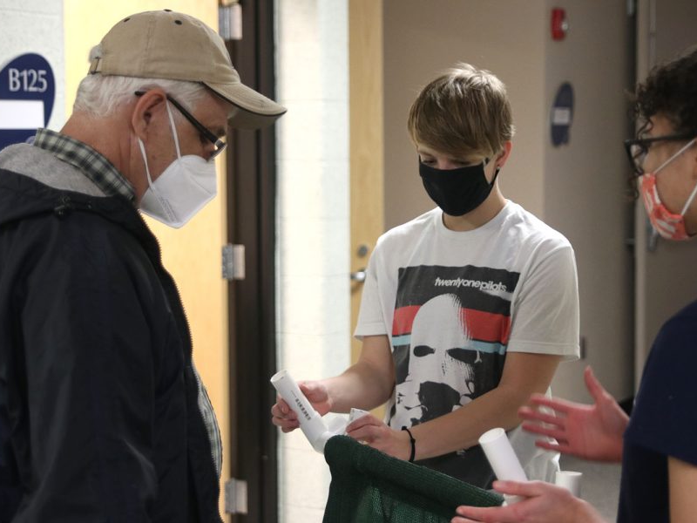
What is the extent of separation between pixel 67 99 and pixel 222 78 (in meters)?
1.63

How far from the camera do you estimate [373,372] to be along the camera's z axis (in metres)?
1.99

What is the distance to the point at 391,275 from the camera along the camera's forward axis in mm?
1965

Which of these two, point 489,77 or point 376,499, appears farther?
point 489,77

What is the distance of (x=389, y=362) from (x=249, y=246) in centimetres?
156

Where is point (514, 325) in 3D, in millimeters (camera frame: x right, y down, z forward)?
(304, 117, 1794)

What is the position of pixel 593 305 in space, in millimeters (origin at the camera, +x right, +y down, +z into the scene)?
(1313, 236, 5238)

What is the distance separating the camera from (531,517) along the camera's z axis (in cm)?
116

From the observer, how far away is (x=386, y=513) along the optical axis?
139 cm

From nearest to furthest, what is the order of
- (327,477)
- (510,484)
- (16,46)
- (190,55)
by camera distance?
(510,484), (190,55), (16,46), (327,477)

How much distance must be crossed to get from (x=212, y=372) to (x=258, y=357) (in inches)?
6.7

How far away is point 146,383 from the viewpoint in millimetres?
1257

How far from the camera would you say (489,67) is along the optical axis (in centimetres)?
475

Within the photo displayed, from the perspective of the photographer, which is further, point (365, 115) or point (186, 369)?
point (365, 115)

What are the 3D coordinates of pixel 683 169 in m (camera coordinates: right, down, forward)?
(0.39, -0.11, 1.14)

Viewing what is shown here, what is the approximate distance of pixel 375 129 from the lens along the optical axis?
3.74 metres

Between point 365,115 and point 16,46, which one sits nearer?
point 16,46

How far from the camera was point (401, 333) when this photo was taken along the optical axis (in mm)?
1901

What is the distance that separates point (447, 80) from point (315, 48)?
159 centimetres

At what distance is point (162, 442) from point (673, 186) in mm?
738

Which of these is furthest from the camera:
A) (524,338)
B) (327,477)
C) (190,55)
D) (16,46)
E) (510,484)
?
(327,477)

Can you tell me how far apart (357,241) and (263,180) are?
45 cm

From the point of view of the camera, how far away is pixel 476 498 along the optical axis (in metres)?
1.29
